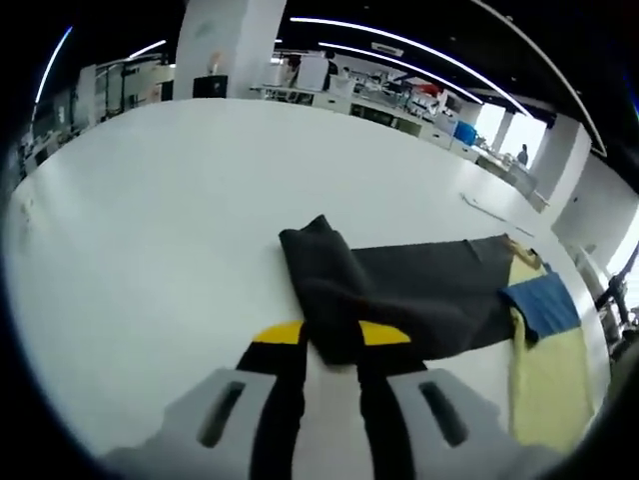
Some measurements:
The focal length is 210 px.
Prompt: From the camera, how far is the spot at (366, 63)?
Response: 454.4 cm.

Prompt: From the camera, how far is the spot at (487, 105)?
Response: 405.0 cm.

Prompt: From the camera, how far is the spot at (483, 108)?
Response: 422.2 cm.

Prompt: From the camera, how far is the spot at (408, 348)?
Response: 7.9 cm.

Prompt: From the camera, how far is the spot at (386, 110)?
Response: 205.1 cm.

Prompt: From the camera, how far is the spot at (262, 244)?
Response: 17.5 cm.

